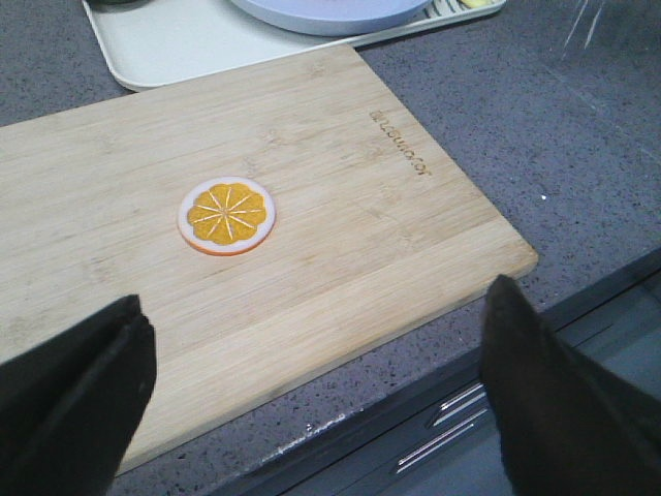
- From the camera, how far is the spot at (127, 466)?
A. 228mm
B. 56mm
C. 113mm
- A. 228mm
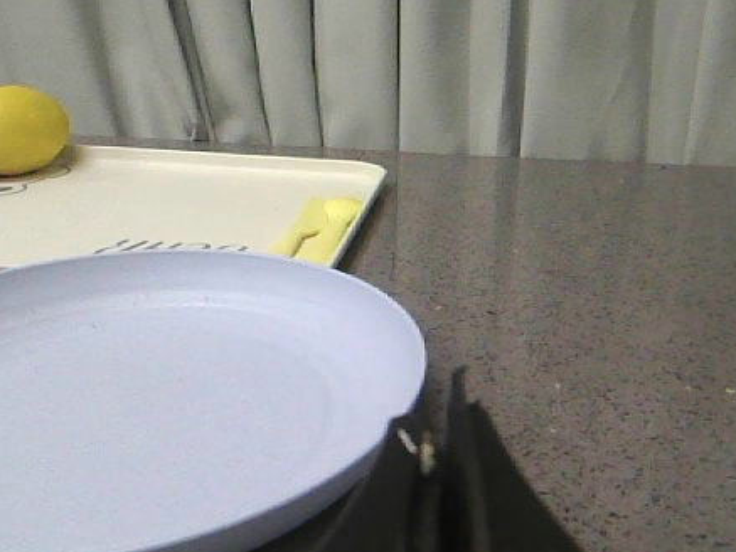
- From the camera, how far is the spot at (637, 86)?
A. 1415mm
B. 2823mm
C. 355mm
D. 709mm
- D. 709mm
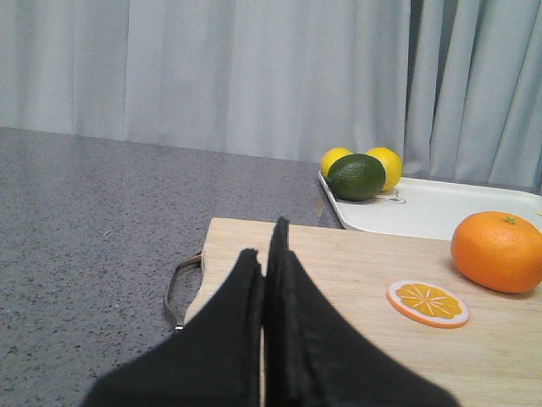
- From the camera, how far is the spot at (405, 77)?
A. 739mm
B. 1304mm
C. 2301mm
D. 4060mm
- A. 739mm
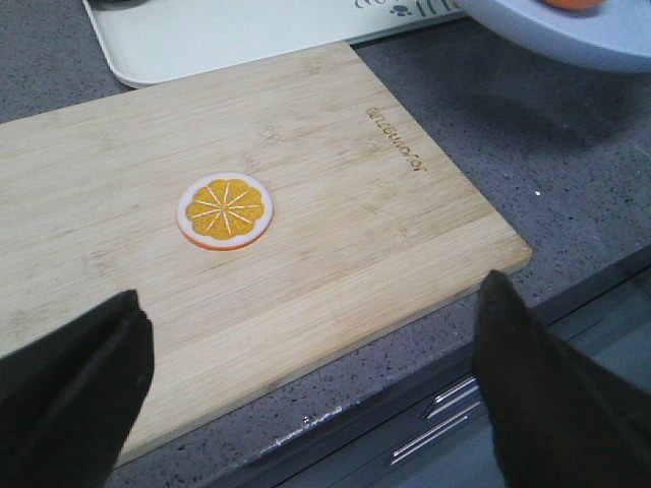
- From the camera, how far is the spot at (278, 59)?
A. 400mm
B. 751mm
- A. 400mm
